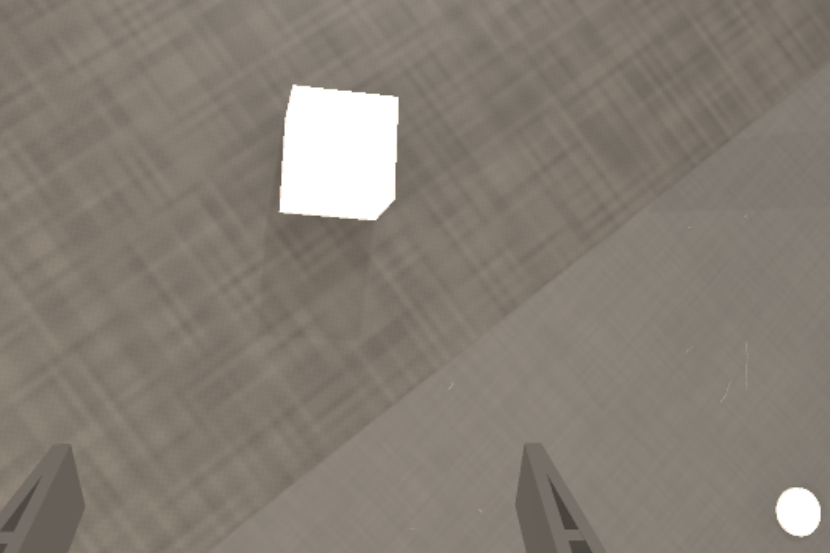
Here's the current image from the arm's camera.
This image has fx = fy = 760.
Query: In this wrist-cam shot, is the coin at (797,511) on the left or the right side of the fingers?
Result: right
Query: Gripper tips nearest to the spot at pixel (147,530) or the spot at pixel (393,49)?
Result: the spot at pixel (147,530)
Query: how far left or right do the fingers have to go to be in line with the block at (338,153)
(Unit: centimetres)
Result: 0.7 cm right
